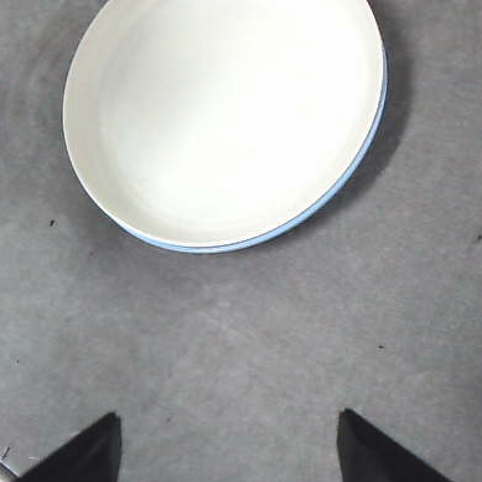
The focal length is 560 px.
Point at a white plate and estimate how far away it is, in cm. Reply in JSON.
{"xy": [221, 117], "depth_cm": 36.7}
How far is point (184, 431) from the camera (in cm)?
32.7
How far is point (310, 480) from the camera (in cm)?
29.8
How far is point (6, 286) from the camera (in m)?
0.395
